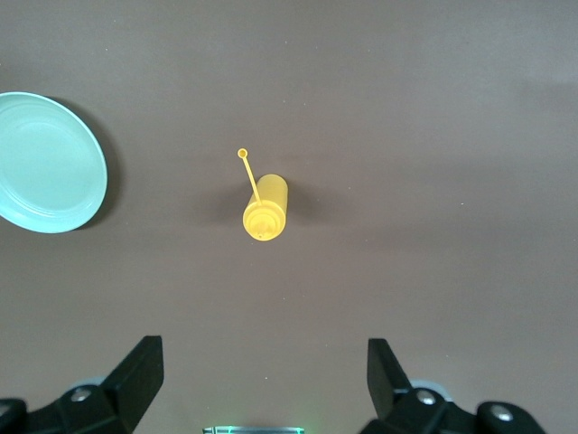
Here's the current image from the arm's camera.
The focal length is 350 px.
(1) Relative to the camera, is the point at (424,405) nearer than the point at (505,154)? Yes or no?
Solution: Yes
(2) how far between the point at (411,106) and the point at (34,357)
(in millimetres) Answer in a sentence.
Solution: distance from the point at (411,106) to the point at (34,357) is roughly 762 mm
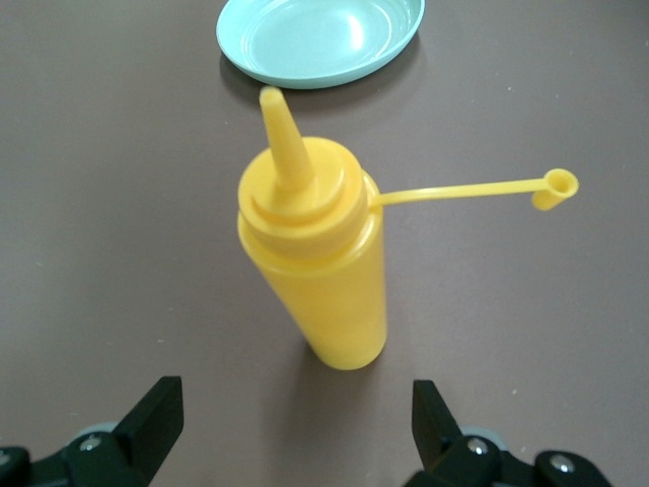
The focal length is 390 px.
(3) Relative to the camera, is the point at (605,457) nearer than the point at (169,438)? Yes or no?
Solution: No
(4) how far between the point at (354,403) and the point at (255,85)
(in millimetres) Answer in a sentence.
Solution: distance from the point at (354,403) to the point at (255,85) is roughly 293 mm
